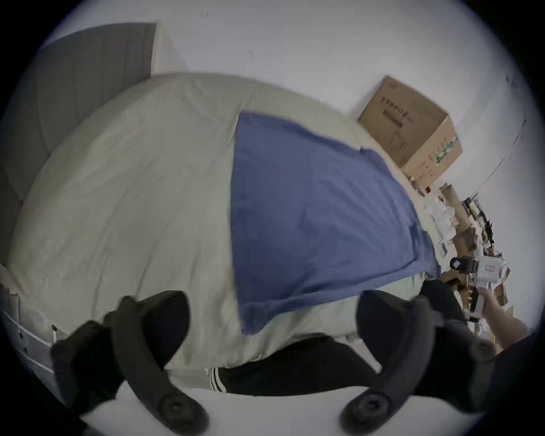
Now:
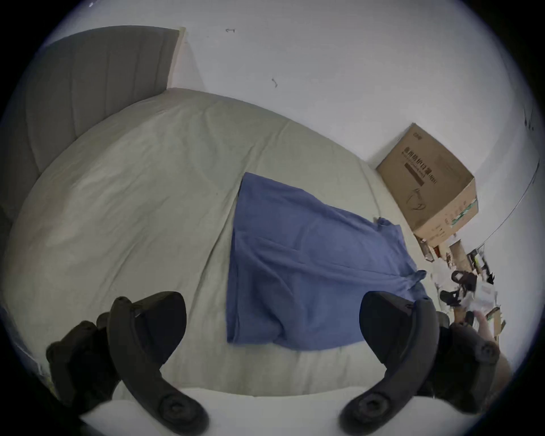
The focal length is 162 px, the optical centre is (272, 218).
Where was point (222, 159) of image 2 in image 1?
[220, 106]
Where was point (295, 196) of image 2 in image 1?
[284, 124]
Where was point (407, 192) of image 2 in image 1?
[389, 135]
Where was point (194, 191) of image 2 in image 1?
[203, 123]
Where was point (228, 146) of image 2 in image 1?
[222, 99]
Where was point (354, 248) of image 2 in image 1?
[342, 161]
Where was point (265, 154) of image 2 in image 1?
[253, 103]
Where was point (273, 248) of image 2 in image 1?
[273, 151]
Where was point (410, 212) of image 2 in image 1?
[394, 151]
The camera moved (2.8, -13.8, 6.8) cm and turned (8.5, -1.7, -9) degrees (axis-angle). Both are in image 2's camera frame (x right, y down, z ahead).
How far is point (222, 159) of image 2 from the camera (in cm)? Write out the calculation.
In image 1: (220, 106)
Lens distortion: too large to triangulate
Depth by eye ≈ 35.0 cm
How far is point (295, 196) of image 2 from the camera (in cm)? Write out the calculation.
In image 1: (284, 124)
Lens distortion: too large to triangulate
Depth by eye ≈ 36.1 cm
